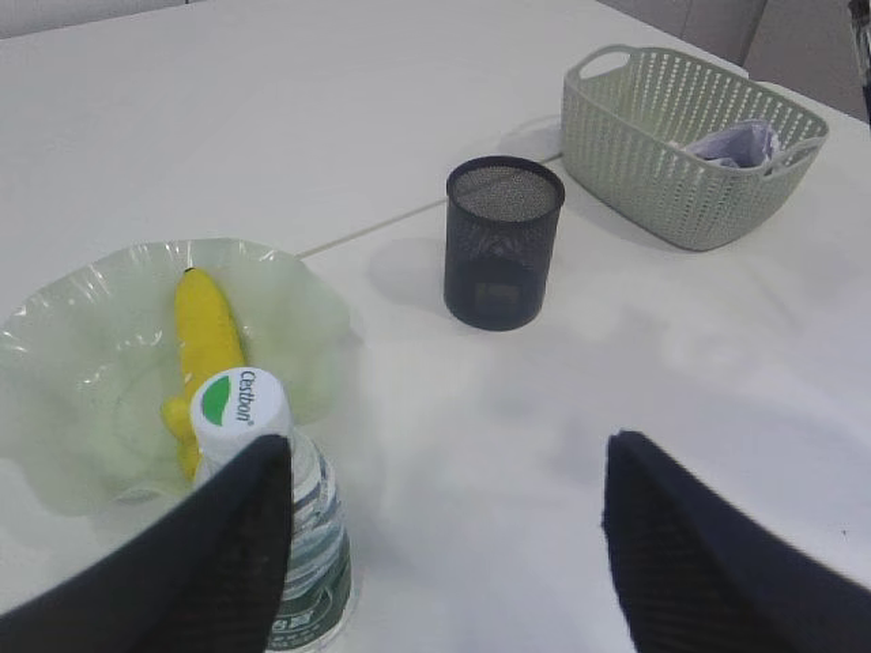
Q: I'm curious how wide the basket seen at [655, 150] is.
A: 21.3 centimeters.
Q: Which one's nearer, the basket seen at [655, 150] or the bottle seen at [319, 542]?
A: The bottle.
